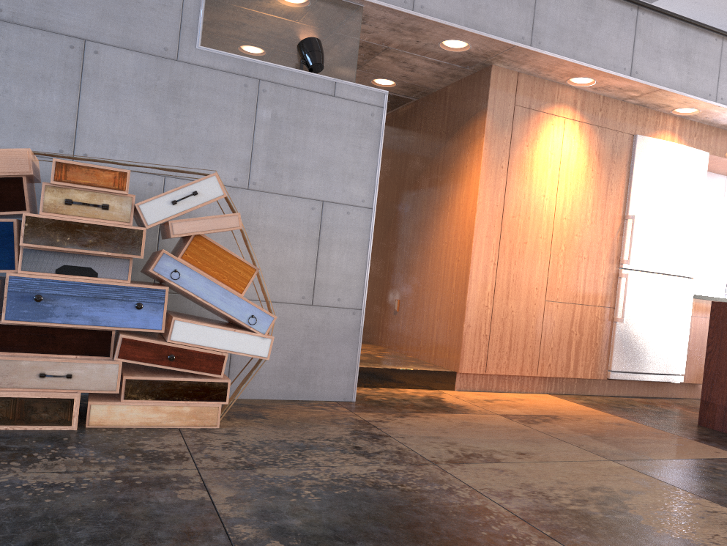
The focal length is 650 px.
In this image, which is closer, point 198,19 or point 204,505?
point 204,505

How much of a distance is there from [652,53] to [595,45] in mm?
607

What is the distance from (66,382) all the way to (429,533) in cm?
189

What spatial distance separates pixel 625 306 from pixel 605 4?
259 cm

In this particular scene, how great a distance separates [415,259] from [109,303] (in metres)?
3.57

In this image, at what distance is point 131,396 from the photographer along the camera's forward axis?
3.21 metres

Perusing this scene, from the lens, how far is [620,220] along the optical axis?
233 inches

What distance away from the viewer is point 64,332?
314cm

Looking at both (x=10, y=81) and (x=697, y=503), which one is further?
(x=10, y=81)

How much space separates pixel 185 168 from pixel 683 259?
15.5 ft

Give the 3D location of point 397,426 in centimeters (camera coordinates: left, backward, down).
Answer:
(-20, -381, 91)

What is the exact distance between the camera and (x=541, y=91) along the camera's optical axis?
554 centimetres

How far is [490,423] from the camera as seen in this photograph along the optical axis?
414cm

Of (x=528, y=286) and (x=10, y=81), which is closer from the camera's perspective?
(x=10, y=81)

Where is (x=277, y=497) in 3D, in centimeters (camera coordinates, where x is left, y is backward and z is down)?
(32, -241, 83)

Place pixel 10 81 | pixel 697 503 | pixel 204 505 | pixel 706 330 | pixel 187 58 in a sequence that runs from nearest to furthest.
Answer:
pixel 204 505
pixel 697 503
pixel 10 81
pixel 187 58
pixel 706 330

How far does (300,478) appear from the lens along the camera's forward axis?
8.73 feet

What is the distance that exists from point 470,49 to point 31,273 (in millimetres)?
3560

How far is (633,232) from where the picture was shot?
586 cm

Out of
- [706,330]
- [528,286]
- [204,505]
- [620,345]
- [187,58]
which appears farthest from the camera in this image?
[706,330]

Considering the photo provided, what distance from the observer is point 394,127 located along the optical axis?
7069 mm

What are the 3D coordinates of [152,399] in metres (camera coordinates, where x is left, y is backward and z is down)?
(1.05, -3.24, 0.63)

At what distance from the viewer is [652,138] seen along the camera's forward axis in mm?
5961
